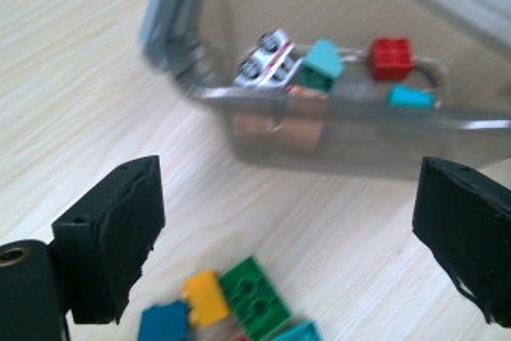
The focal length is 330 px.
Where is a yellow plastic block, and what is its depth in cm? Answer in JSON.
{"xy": [203, 296], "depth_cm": 21.1}
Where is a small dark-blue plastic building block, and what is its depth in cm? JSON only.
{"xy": [165, 318], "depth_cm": 21.6}
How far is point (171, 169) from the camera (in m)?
0.276
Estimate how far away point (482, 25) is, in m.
0.325
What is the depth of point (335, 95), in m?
0.299
